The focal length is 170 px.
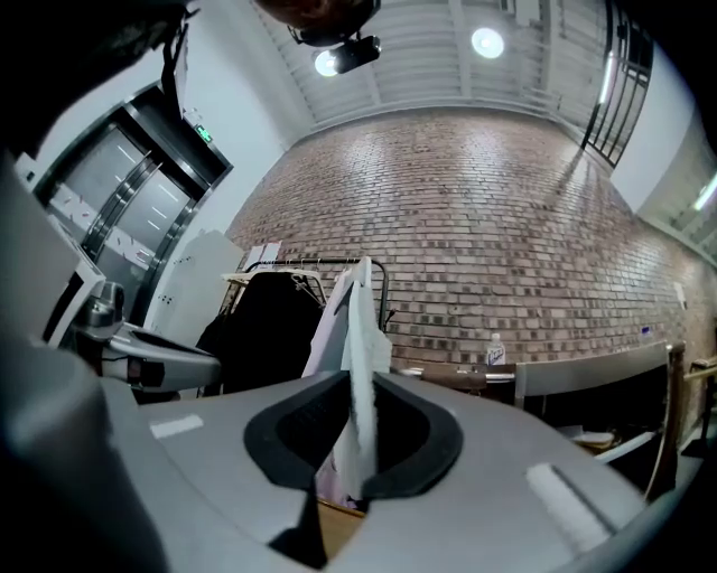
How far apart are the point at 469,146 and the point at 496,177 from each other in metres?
0.721

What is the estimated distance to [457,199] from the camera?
111.6 centimetres

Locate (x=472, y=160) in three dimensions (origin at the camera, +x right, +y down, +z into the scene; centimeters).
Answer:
(111.9, -126.1, 128.9)

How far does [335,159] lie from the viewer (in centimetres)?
200.8

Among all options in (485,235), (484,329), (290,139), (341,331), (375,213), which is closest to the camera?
(341,331)

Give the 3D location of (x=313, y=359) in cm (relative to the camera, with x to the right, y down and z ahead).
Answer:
(-13.5, 21.1, 44.7)

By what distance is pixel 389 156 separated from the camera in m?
1.665

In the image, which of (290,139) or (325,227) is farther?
(290,139)

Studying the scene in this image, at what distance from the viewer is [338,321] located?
18.90 inches

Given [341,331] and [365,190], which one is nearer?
[341,331]

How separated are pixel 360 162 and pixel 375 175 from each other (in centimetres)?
43.8

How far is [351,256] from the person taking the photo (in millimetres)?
1154

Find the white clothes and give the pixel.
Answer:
(361, 326)

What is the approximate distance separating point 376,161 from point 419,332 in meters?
1.862

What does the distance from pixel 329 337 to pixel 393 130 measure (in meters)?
3.078

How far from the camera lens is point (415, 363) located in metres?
0.764

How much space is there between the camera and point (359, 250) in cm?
115.9

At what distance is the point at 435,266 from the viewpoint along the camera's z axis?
3.105 ft
